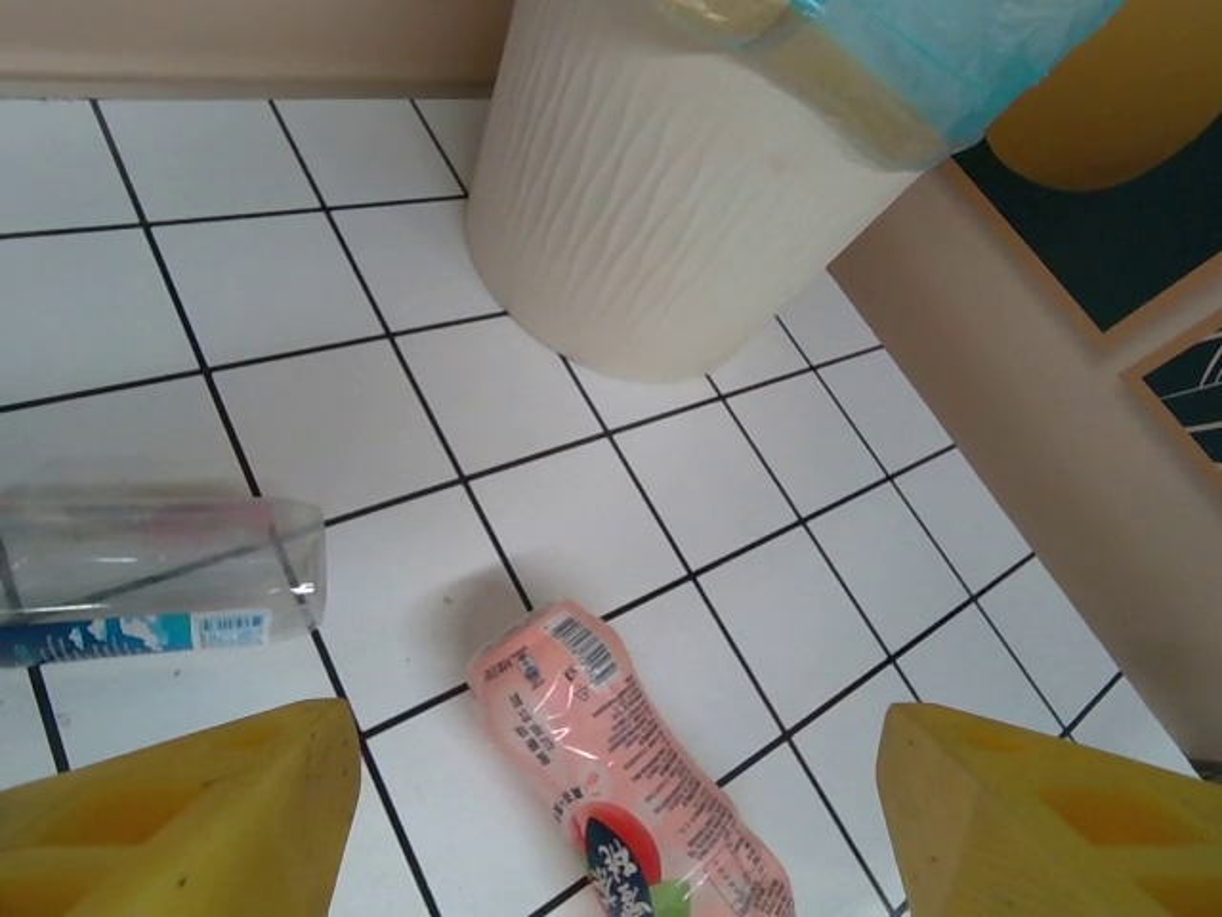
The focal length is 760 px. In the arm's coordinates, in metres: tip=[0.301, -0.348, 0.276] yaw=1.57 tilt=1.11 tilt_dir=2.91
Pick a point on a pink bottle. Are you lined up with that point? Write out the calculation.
Pink bottle: pixel (669, 849)
Going straight down, the gripper lands at: (334, 896)
Gap right in the image ≈ 0.114 m
Gap up in the image ≈ 0.016 m
Image right, in the arm's axes = (cos(yaw), sin(yaw)) = (cos(1.57), sin(1.57)) = (0.001, 1.000)
Image up, in the arm's axes = (-sin(yaw), cos(yaw)) = (-1.000, 0.001)
Move = gap right · image right + gap up · image up = 0.114 · (0.001, 1.000) + 0.016 · (-1.000, 0.001) = (-0.016, 0.114) m
Goal = tip + move = (0.301, -0.348) + (-0.016, 0.114) = (0.285, -0.234) m
Length of the move = √((-0.016)² + 0.114²) = 0.115 m
Lined up (within 0.02 m)? 0.115 ≥ 0.02, so no
